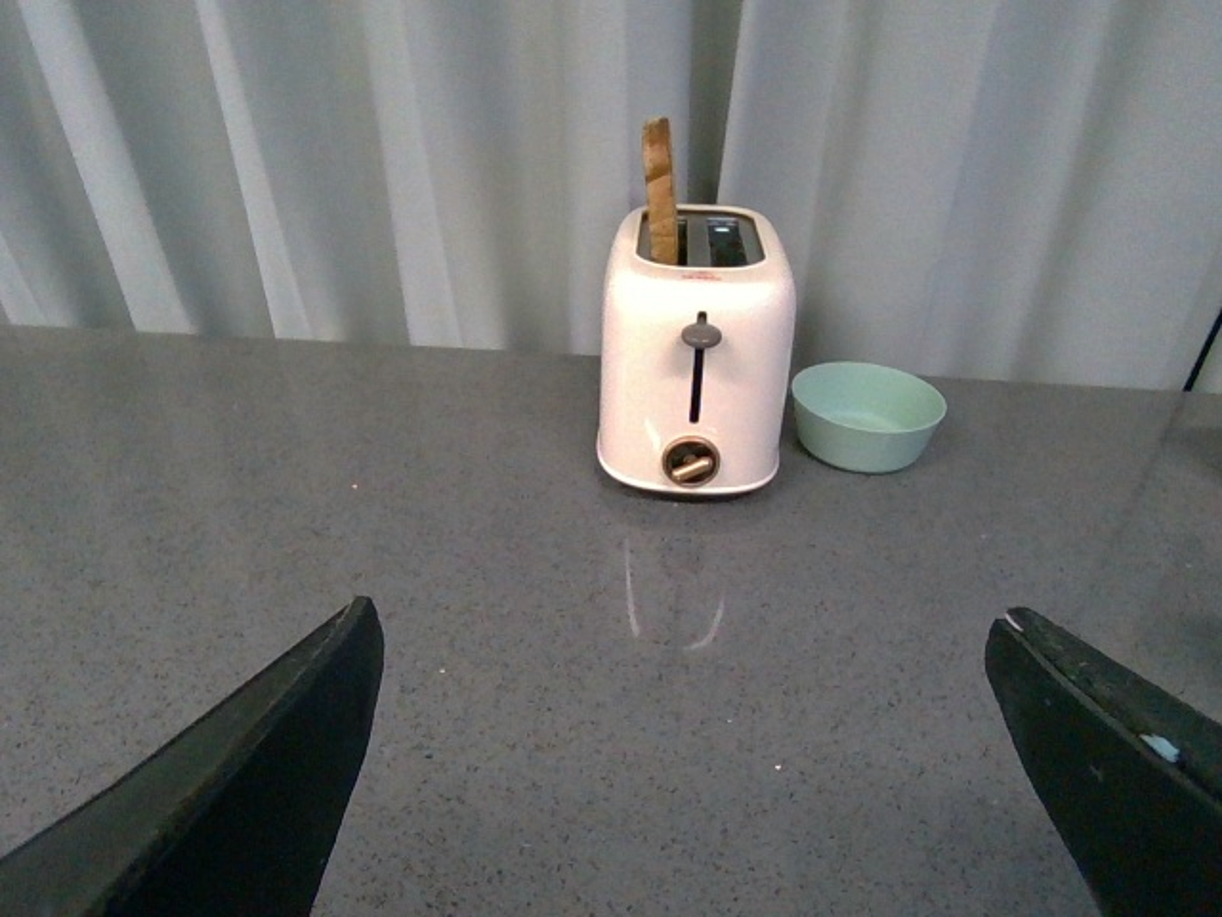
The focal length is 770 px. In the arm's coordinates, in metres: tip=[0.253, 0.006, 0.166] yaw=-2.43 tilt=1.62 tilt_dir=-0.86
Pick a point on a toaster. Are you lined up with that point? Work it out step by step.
Toaster: at (697, 329)
Where the gripper would land if it went straight down: below the image
Error right in the image ≈ 0.047 m
Error up in the image ≈ 0.365 m
Image right, in the arm's axes = (cos(yaw), sin(yaw)) = (cos(-2.43), sin(-2.43)) = (-0.757, -0.653)
Image up, in the arm's axes = (-sin(yaw), cos(yaw)) = (0.653, -0.757)
Move = error right * image right + error up * image up = 0.047 * (-0.757, -0.653) + 0.365 * (0.653, -0.757) = (0.203, -0.307) m
New position = tip + move = (0.253, 0.006) + (0.203, -0.307) = (0.456, -0.301) m
Length of the move = sqrt(0.203^2 + (-0.307)^2) = 0.368 m
Lined up (within 0.02 m)? 0.368 >= 0.02, so no
